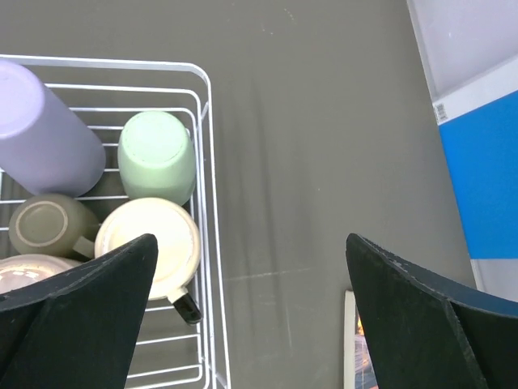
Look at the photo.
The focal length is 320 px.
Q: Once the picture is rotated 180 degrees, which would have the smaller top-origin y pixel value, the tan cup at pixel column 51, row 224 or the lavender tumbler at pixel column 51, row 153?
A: The tan cup
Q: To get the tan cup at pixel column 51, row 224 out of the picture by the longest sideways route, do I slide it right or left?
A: Right
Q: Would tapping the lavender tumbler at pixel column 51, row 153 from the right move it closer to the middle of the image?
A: No
